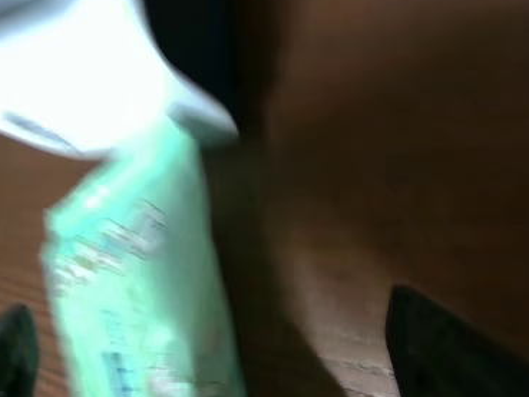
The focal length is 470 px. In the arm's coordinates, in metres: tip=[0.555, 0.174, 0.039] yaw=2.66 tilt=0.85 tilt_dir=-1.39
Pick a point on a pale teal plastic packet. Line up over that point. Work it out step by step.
Pale teal plastic packet: at (168, 363)
Spot straight below the gripper: (289, 316)
Gap right in the image ≈ -0.016 m
Gap up in the image ≈ -0.008 m
Image right, in the arm's axes = (cos(yaw), sin(yaw)) = (cos(2.66), sin(2.66)) = (-0.886, 0.463)
Image up, in the arm's axes = (-sin(yaw), cos(yaw)) = (-0.463, -0.886)
Move = gap right × image right + gap up × image up = -0.016 × (-0.886, 0.463) + (-0.008) × (-0.463, -0.886) = (0.018, 0.000) m
Target = tip + move = (0.555, 0.174) + (0.018, 0.000) = (0.573, 0.174) m
Distance to move = √(0.018² + 0.000²) = 0.018 m
Lined up before moving (within 0.02 m)? 0.018 < 0.02, so yes
